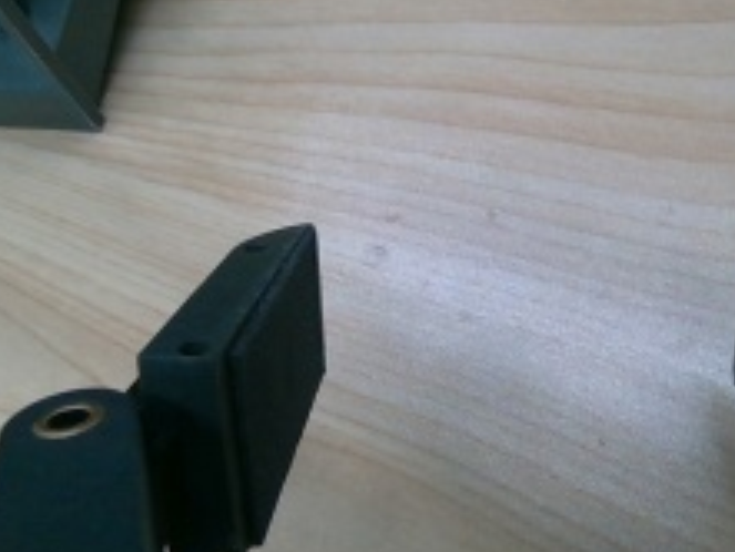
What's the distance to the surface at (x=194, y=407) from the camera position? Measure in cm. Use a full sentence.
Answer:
The surface at (x=194, y=407) has a depth from the camera of 7.4 centimetres.
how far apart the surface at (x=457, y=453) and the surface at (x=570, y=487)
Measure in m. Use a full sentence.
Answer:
A string stretched from the surface at (x=457, y=453) to the surface at (x=570, y=487) would measure 0.020 metres.
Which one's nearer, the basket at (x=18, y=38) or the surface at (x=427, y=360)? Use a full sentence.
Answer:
Looking at the basket at (x=18, y=38) and the surface at (x=427, y=360), what sits nearer the lens is the surface at (x=427, y=360).
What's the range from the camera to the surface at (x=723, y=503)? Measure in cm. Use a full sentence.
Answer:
The estimated depth of the surface at (x=723, y=503) from the camera is 10.9 centimetres.
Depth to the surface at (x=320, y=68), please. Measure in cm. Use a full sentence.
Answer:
The distance between the lens and the surface at (x=320, y=68) is 17.7 centimetres.
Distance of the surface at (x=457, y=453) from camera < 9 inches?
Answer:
yes
